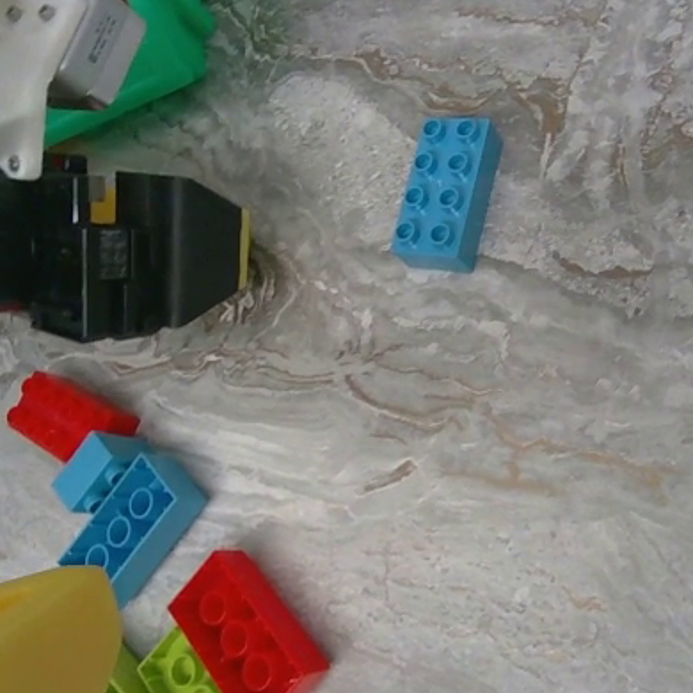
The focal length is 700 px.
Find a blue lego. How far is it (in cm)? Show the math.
Position in the image: (448, 192)
Edges: (430, 269), (466, 117)
Size in the image = sqrt((466 - 430)**2 + (269 - 117)**2) = 156 px
True size ~ 6.6 cm
Distance = focal length * true size / size in the image = 700 * 6.6 / 156 = 29.6 cm
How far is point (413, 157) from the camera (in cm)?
32.6
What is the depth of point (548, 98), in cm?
30.8
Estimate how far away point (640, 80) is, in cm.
29.3
